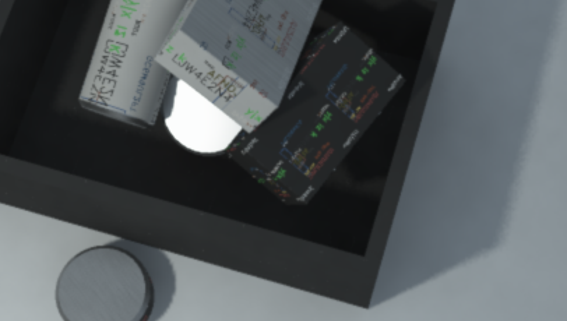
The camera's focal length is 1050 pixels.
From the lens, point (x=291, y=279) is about 36.2in away.
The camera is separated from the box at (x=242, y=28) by 32.4in.
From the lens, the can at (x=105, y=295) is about 36.0in away.
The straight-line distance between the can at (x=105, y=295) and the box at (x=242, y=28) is 10.6in.
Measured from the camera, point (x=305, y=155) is 32.7in away.
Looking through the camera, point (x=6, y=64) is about 36.8in away.
